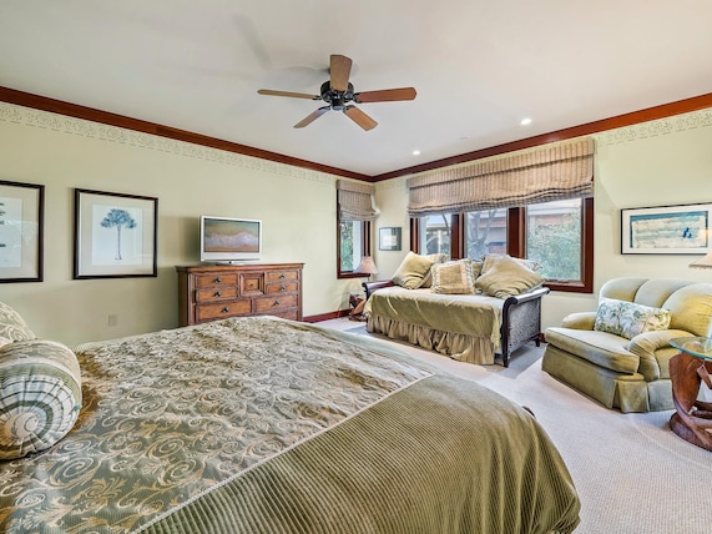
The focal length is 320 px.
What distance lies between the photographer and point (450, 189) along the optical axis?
16.5 feet

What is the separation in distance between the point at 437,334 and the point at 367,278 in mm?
2426

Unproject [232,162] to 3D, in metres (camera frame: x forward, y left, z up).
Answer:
(4.30, 1.70, 1.42)

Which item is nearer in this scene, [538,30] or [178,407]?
[178,407]

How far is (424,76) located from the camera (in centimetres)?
271

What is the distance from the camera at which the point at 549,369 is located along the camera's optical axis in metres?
3.03

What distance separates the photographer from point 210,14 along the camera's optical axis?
1.96 meters

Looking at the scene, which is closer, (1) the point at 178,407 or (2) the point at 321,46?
(1) the point at 178,407

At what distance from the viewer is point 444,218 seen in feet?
17.6

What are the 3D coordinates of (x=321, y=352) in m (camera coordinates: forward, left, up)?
(1.48, 0.17, -0.40)

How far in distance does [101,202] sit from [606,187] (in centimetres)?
556

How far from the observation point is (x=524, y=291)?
3.74m

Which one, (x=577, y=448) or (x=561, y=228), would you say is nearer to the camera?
(x=577, y=448)

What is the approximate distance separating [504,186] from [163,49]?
4099 millimetres

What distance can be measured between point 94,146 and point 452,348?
4.46 m

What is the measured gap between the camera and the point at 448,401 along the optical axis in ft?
3.39

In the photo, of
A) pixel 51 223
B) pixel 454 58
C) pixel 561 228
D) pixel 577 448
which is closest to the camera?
pixel 577 448

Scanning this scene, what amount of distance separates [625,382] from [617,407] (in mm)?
208

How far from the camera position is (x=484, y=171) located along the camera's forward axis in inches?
183

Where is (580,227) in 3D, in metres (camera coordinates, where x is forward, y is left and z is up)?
(4.07, -2.74, 0.48)

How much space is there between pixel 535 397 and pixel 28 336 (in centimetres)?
317

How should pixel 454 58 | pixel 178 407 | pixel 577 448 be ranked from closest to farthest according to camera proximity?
pixel 178 407 → pixel 577 448 → pixel 454 58

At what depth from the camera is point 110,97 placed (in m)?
2.95
